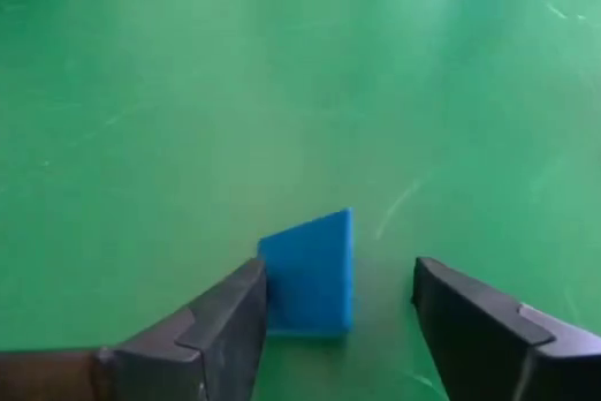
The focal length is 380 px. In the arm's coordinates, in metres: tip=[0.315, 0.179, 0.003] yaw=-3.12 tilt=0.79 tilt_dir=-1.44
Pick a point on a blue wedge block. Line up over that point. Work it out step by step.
Blue wedge block: pixel (309, 271)
Spot straight below the gripper: (347, 272)
Gap right in the image ≈ -0.010 m
Gap up in the image ≈ -0.001 m
Image right, in the arm's axes = (cos(yaw), sin(yaw)) = (cos(-3.12), sin(-3.12)) = (-1.000, -0.022)
Image up, in the arm's axes = (-sin(yaw), cos(yaw)) = (0.022, -1.000)
Move = gap right × image right + gap up × image up = -0.010 × (-1.000, -0.022) + (-0.001) × (0.022, -1.000) = (0.010, 0.001) m
New position = tip + move = (0.315, 0.179) + (0.010, 0.001) = (0.325, 0.180) m
Distance to move = √(0.010² + 0.001²) = 0.010 m
Lined up before the move (within 0.02 m)? 0.010 < 0.02, so yes
